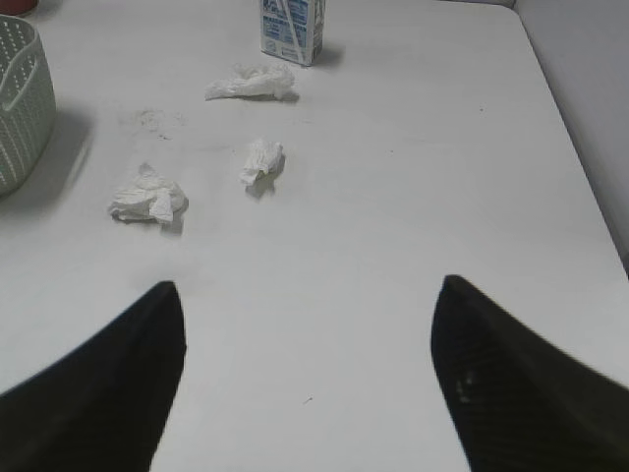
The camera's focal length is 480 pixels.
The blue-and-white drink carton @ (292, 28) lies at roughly 52.0 cm from the camera.
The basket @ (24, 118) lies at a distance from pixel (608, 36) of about 53.1 cm.
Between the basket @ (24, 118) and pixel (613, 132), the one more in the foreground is the basket @ (24, 118).
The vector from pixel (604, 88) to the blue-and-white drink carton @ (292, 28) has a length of 31.8 cm.
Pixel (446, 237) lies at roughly 40.6 cm from the camera.
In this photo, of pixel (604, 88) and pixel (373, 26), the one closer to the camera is pixel (604, 88).
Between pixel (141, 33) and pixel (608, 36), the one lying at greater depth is pixel (141, 33).
